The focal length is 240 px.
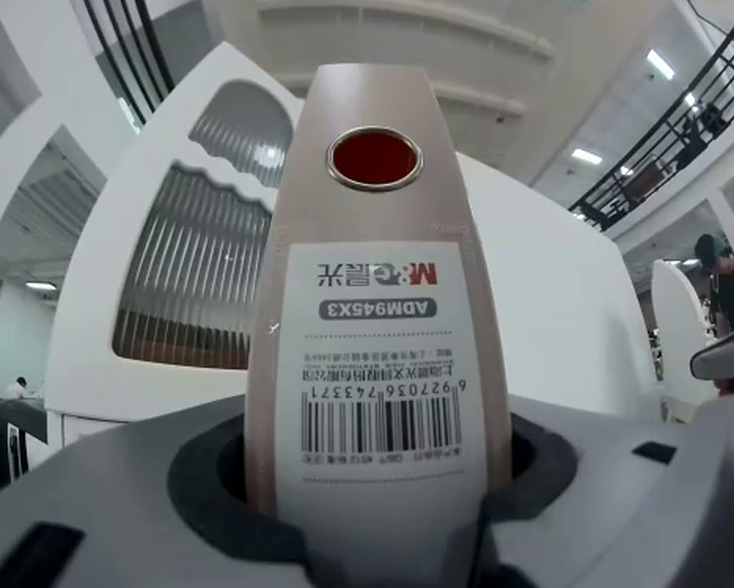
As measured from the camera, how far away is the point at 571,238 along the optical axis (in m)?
1.400

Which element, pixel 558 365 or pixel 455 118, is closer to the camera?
pixel 558 365

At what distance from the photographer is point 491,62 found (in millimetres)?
2829

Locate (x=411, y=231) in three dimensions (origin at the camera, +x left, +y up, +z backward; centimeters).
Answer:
(-1.8, 2.6, -9.4)

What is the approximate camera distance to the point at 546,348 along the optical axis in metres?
1.007

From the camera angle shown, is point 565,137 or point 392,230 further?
point 565,137

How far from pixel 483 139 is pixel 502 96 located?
107.1cm

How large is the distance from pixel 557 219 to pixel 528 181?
461.2 cm

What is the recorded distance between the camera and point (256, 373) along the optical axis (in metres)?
0.078

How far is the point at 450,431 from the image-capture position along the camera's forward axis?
7.1 cm

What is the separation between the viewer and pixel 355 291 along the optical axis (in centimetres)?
8.6

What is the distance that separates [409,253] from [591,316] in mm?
1725

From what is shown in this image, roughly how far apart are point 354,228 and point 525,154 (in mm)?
6501

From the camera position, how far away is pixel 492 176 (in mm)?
1548

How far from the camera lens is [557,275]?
1213mm

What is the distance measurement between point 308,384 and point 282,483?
0.035 meters

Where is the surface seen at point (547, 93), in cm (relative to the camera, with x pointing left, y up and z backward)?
(-370.2, 400.3, -307.9)

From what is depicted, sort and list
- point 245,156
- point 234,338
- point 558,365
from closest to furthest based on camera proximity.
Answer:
point 234,338, point 245,156, point 558,365

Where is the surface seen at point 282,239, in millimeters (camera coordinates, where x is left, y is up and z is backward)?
(35, 22, -93)

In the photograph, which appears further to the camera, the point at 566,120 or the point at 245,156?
the point at 566,120

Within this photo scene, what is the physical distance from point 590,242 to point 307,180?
227.7 centimetres

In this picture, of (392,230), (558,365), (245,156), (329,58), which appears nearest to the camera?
(392,230)

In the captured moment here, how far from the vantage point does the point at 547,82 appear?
288.8cm
